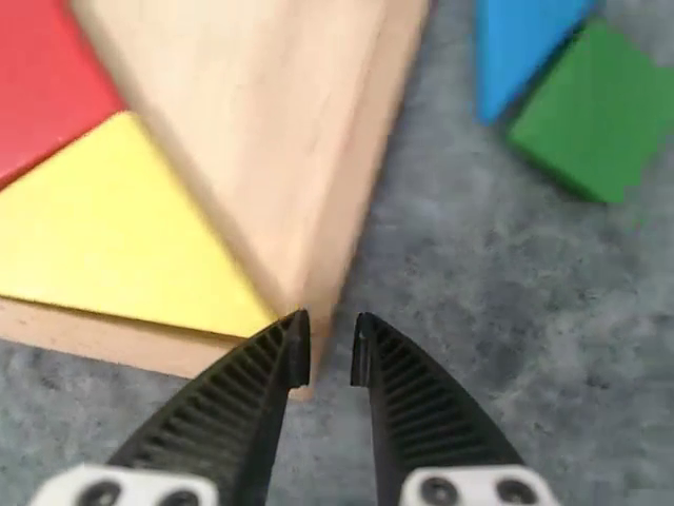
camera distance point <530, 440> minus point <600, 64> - 0.022 meters.
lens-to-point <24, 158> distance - 0.113 meters.
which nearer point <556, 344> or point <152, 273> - Point <152, 273>.
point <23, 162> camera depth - 0.113 meters.
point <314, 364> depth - 0.130 meters.
